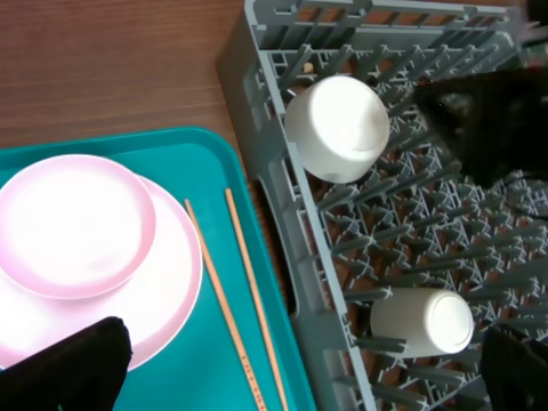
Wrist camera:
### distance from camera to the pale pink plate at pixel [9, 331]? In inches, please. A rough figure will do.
~12 in

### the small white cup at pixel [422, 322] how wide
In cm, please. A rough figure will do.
~6 cm

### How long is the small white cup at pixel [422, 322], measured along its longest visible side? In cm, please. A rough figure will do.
~10 cm

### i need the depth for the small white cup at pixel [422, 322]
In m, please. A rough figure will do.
~0.34 m

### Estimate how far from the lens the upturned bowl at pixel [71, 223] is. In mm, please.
~336 mm

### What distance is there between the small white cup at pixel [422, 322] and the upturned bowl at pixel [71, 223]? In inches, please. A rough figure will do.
~13 in

